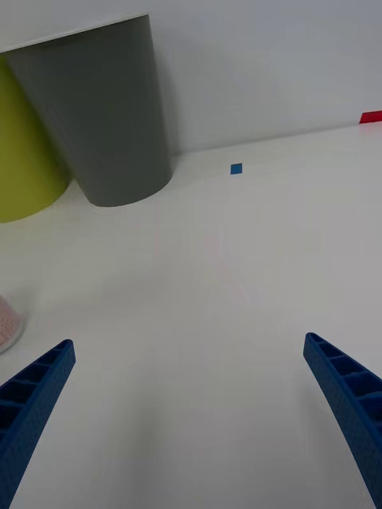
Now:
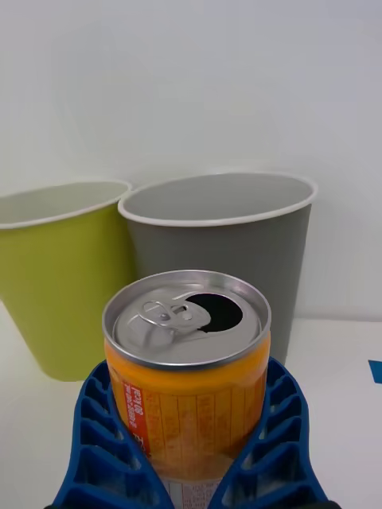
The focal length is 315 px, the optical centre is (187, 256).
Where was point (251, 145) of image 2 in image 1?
out of view
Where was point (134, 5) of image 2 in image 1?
out of view
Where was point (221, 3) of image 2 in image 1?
out of view
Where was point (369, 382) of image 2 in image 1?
[227, 175]
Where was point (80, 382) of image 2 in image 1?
[20, 220]
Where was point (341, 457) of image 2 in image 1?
[194, 211]
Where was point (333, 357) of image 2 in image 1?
[207, 168]
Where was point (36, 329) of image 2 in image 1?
out of view
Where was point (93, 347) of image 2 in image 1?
[21, 187]
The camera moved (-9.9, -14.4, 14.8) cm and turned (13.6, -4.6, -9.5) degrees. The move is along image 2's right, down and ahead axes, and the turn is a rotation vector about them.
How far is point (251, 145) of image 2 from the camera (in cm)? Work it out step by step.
In image 1: out of view, so can't triangulate
Estimated depth ≈ 40.3 cm
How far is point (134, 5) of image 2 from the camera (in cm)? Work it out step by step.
In image 1: out of view, so can't triangulate
Estimated depth ≈ 36.8 cm
